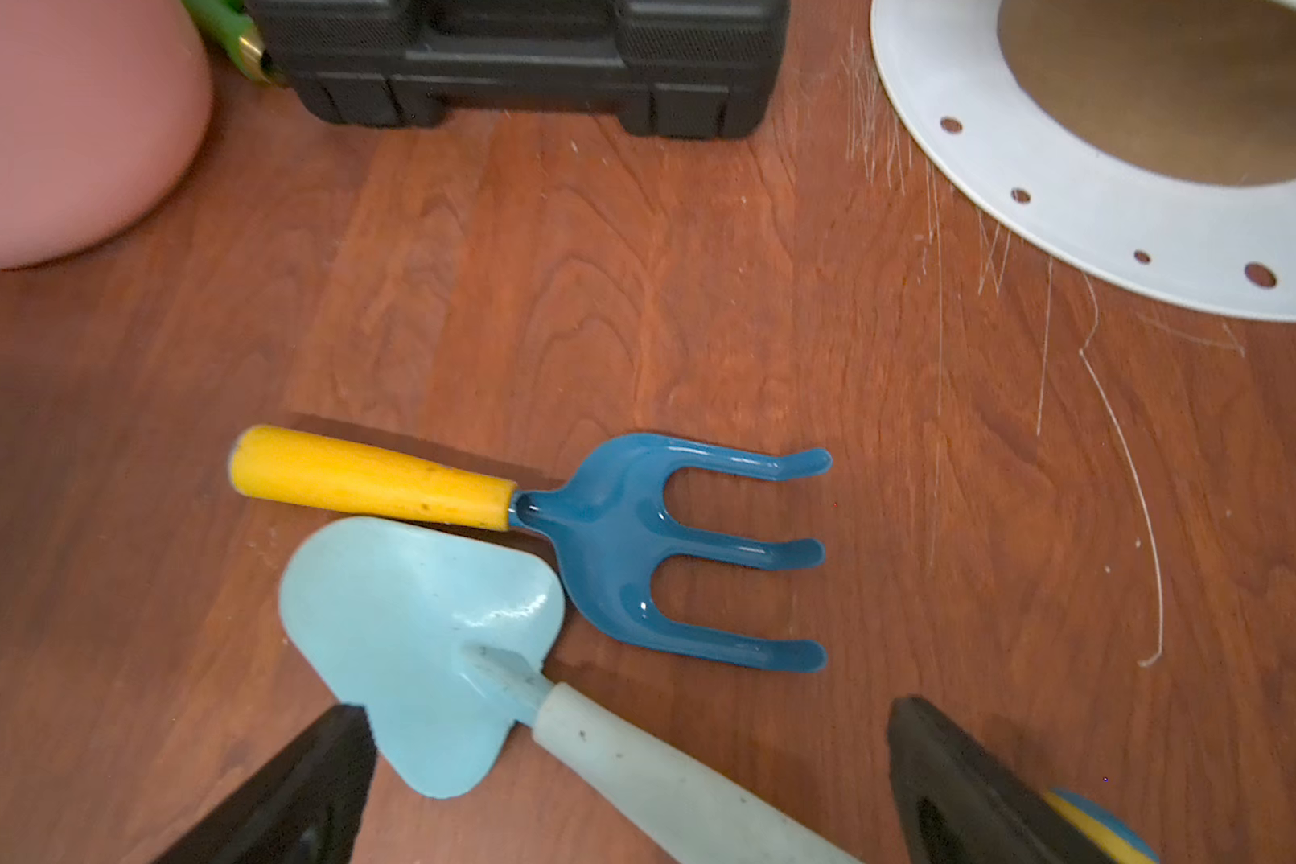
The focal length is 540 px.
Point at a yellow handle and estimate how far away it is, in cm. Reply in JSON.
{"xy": [284, 466], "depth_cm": 19.5}
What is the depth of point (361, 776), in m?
0.09
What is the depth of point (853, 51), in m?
0.29
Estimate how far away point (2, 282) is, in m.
0.25
